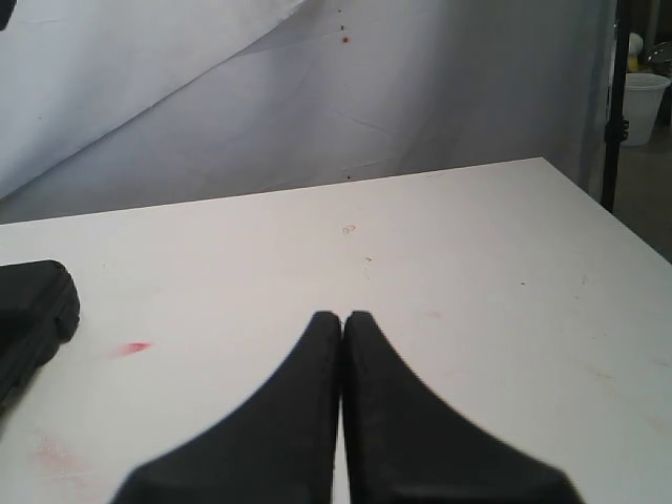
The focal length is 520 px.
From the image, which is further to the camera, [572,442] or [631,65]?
[631,65]

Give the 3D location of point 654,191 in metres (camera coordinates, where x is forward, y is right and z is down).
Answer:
(2.100, 1.285, -0.160)

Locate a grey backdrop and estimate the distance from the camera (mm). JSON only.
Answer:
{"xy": [316, 95], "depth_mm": 917}

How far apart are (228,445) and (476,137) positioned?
38.19 inches

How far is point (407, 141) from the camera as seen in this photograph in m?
0.97

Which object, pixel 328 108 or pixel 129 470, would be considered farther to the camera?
pixel 328 108

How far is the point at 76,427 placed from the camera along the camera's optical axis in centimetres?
37.2

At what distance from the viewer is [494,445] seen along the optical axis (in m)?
0.07

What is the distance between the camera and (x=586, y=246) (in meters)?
0.51

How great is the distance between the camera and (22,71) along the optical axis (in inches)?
33.71

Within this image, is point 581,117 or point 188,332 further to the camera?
point 581,117

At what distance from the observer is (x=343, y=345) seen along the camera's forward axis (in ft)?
0.33

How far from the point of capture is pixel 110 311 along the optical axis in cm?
49.3

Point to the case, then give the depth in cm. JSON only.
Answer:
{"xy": [32, 305], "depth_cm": 42.1}

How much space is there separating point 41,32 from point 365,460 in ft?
3.17

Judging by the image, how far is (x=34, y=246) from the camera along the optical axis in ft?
2.05

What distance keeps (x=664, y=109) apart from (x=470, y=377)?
2.82m

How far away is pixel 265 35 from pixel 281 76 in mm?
71

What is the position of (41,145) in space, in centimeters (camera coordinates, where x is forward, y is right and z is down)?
(91.8, -51.5, -15.1)
